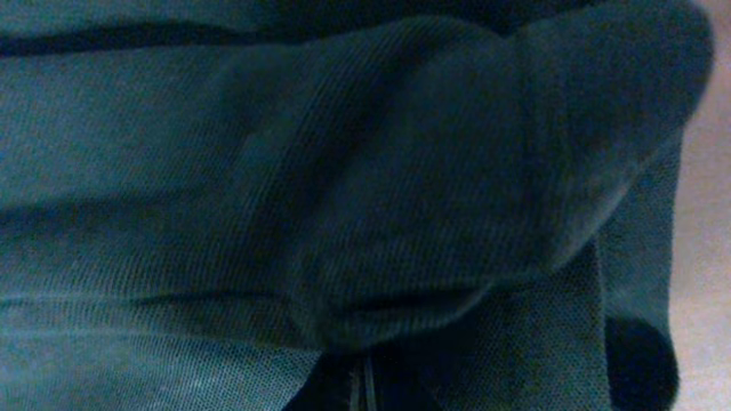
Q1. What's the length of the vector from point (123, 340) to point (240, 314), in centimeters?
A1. 3.7 centimeters.

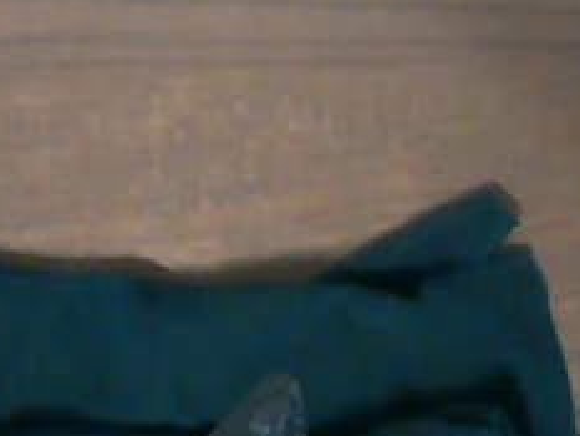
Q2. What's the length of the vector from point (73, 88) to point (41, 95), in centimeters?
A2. 1.4 centimeters.

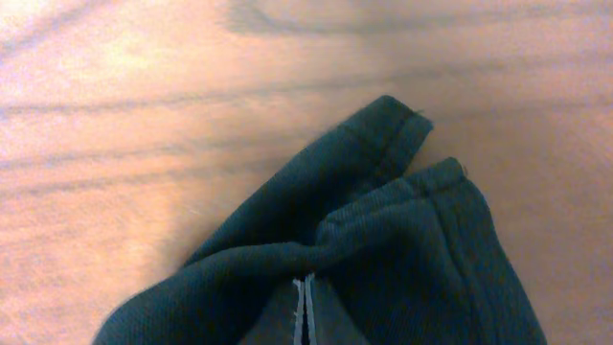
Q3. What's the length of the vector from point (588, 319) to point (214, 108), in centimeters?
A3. 13.7 centimeters.

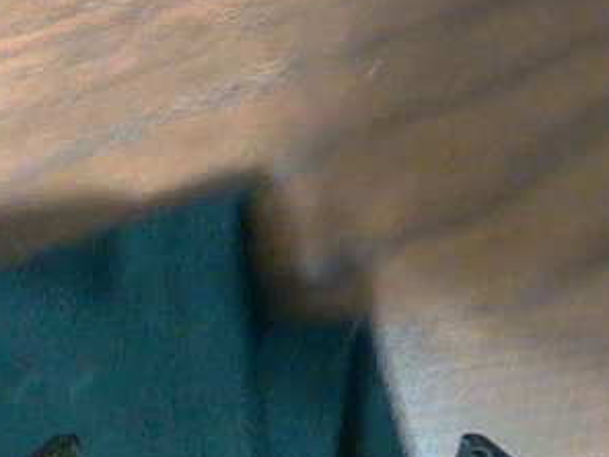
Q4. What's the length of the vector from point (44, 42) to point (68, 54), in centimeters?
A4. 0.8 centimeters.

